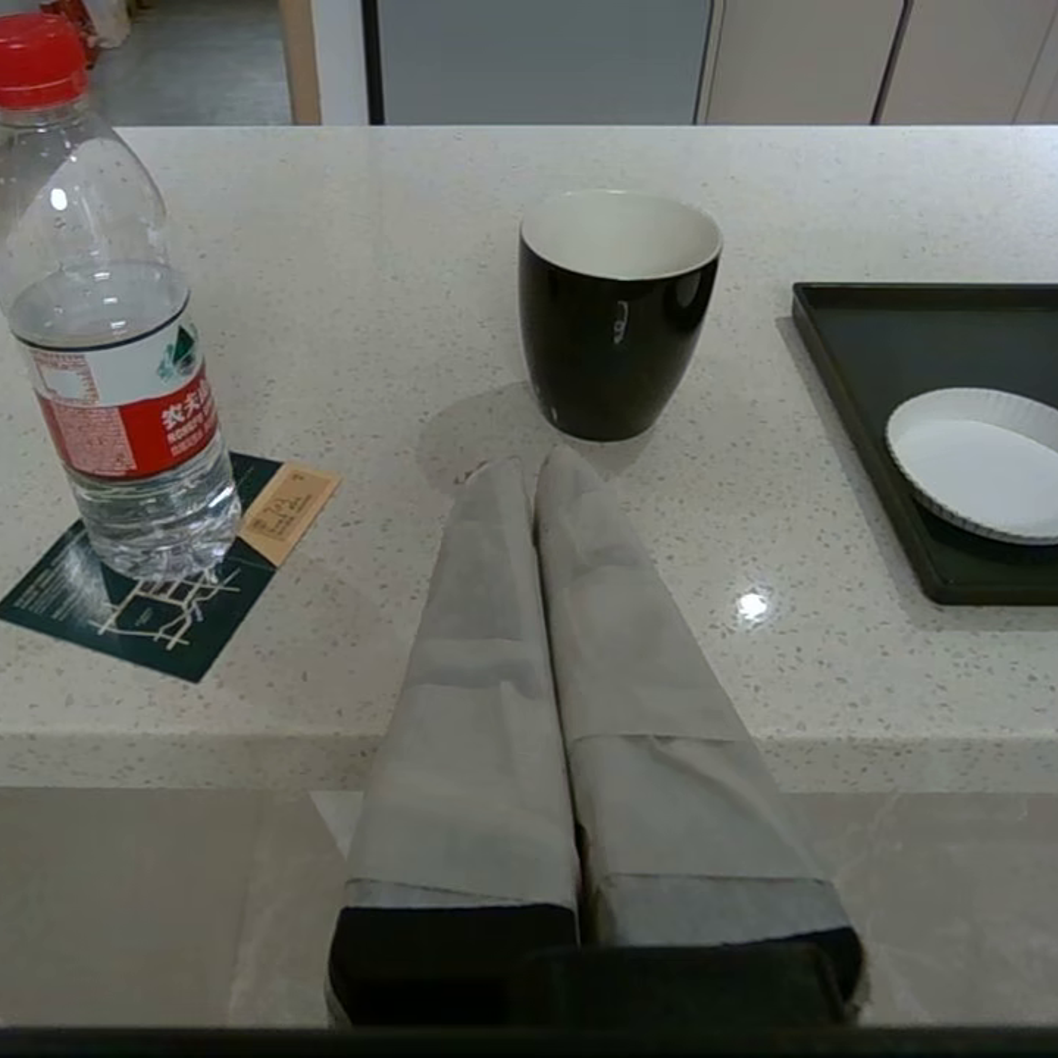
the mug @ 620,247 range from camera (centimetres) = 46.9
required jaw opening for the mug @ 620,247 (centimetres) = 8.1
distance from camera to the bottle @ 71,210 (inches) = 11.7
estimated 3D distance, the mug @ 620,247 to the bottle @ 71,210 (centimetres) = 26.9
